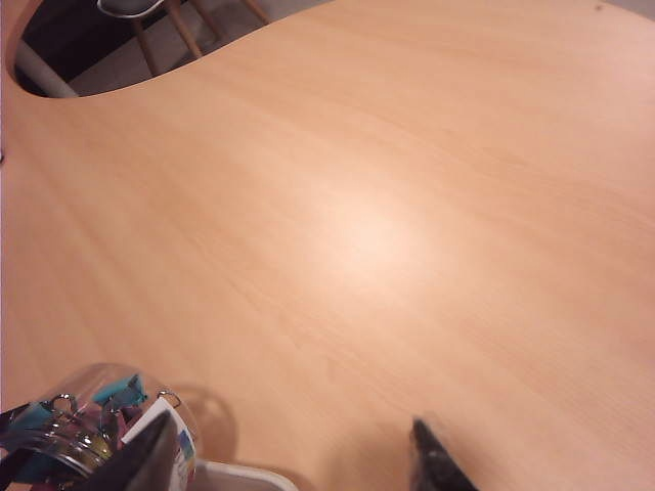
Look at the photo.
depth reading for the surface at <255, 226>: 0.459 m.
the surface at <529, 436> distance from lens: 0.279 m.
farther item, the surface at <549, 370> vs the surface at <243, 282>: The surface at <243, 282>.
nearest to cam (the surface at <95, 137>|the surface at <483, 271>): The surface at <483, 271>.
